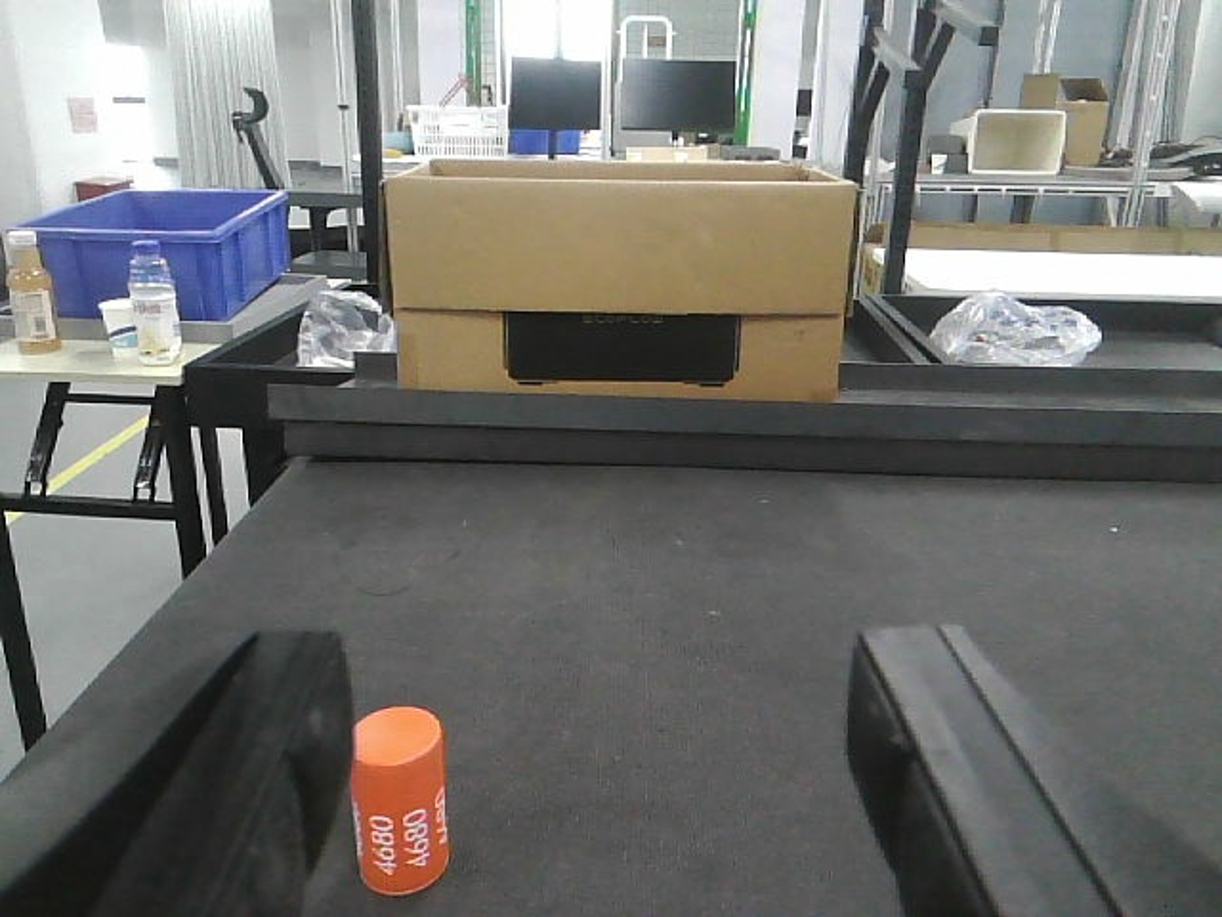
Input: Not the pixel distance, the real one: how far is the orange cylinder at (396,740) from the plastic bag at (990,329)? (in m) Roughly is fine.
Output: approx. 1.52 m
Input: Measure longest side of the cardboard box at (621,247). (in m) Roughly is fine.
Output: approx. 0.45 m
